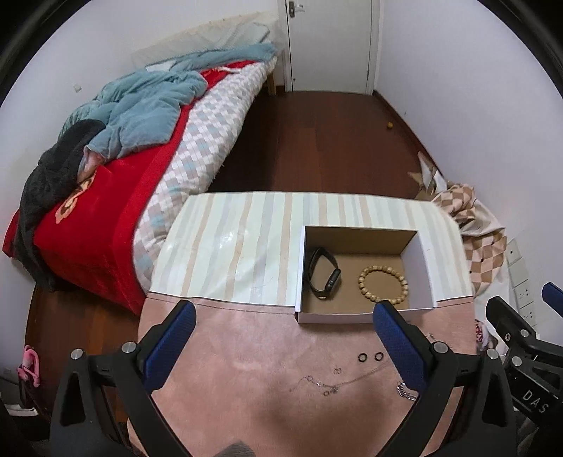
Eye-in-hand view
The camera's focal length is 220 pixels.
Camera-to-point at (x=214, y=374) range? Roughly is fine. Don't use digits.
Two hundred forty-seven millimetres.
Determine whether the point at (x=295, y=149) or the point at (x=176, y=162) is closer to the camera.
The point at (x=176, y=162).
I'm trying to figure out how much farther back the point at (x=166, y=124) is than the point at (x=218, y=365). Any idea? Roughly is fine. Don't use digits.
Two hundred forty-nine millimetres.
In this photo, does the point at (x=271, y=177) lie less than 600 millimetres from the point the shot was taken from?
No.
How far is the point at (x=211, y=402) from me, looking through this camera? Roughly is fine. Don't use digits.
Two hundred twenty-three millimetres.
